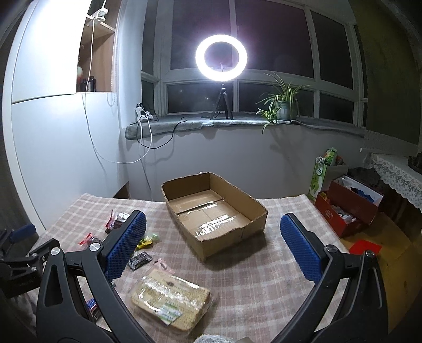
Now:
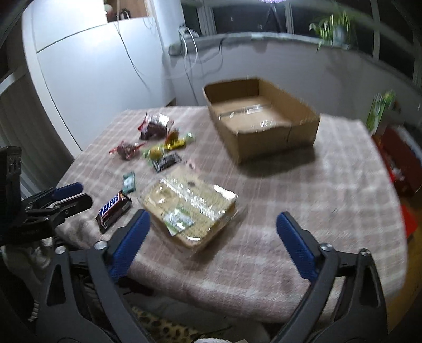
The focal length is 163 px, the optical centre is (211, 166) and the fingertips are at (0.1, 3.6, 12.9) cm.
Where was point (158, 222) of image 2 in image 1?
[150, 315]
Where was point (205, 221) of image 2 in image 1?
[192, 311]
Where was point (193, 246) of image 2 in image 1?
[187, 329]
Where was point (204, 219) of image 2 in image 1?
[190, 310]
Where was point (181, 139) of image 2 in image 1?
[148, 239]
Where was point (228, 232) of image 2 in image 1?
[208, 314]
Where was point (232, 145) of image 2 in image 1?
[196, 246]
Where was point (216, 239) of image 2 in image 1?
[201, 320]
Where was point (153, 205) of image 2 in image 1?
[144, 304]
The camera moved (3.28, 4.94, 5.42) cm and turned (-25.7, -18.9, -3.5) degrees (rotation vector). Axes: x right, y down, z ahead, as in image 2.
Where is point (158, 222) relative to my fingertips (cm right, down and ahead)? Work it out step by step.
Same point in image 1: (150, 315)
Lens distortion: too large to triangulate
Depth ≈ 17.8 cm
Right of the camera ≈ -6.4 cm
Down from the camera ≈ 6.6 cm
Offset = (right, down, depth) - fingertips = (-6.4, 6.6, 17.8) - (0.1, 3.6, 12.9) = (-6.5, 3.0, 4.9) cm
Is that point where the fingertips would close? no
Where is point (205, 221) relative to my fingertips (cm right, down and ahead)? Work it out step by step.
Same point in image 1: (192, 311)
Lens distortion: too large to triangulate
Depth ≈ 16.5 cm
Right of the camera ≈ -0.7 cm
Down from the camera ≈ 5.8 cm
Offset = (right, down, depth) - fingertips = (-0.7, 5.8, 16.5) - (0.1, 3.6, 12.9) = (-0.8, 2.2, 3.6) cm
Is that point where the fingertips would close? no
